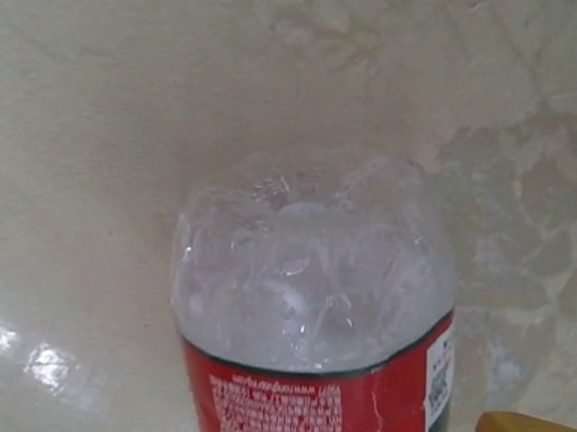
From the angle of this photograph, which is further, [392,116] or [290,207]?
[392,116]

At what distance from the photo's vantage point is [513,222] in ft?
0.660

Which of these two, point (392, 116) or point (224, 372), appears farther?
point (392, 116)

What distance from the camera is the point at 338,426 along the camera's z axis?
0.377 feet

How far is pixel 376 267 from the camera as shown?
11.4cm

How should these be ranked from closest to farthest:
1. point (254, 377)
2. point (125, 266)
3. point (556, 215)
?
point (254, 377), point (125, 266), point (556, 215)

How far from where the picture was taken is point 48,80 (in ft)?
0.471

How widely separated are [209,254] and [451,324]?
52 millimetres

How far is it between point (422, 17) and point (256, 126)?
0.182 ft

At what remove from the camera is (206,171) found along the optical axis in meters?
0.164

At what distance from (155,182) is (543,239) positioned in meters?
0.130

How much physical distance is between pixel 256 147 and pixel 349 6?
4.5 centimetres

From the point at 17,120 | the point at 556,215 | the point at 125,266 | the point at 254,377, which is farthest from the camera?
the point at 556,215

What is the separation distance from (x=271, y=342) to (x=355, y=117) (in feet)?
0.275

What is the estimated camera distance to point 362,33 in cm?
16.6

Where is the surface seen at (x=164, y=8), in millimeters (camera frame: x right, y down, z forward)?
(-31, -53, 147)

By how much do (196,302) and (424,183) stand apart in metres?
0.093

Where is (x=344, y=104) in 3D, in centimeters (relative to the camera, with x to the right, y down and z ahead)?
(1.5, -3.2, 17.1)

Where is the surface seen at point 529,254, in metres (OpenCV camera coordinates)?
(0.080, 0.013, 0.207)

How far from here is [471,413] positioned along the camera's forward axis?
22.2 centimetres

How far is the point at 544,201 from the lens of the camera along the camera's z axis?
20.3 cm

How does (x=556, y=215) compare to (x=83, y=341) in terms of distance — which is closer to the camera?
(x=83, y=341)

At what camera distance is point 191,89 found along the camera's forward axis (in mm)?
156
